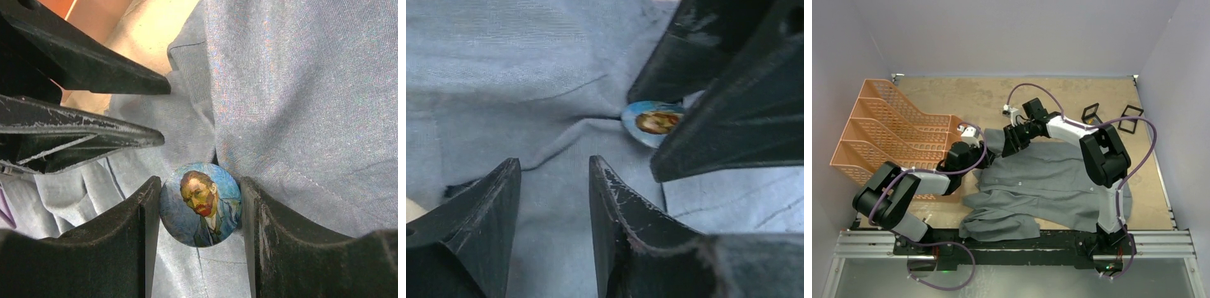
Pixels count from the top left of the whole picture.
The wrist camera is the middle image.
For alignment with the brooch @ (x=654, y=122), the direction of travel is right.
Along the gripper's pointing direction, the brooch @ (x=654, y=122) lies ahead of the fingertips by 2 centimeters.
